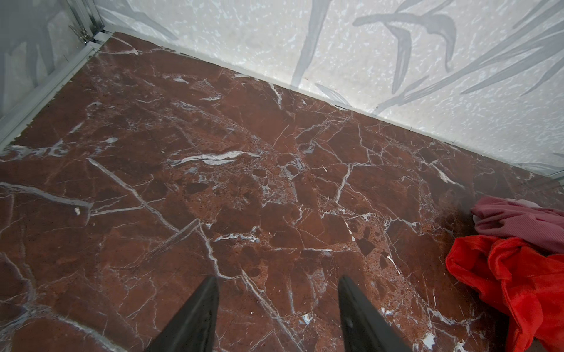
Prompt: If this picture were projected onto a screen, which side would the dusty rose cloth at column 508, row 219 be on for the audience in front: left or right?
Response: Right

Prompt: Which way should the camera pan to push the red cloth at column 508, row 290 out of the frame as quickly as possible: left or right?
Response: Left

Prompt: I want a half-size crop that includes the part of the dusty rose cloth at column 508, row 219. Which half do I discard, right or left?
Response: Left

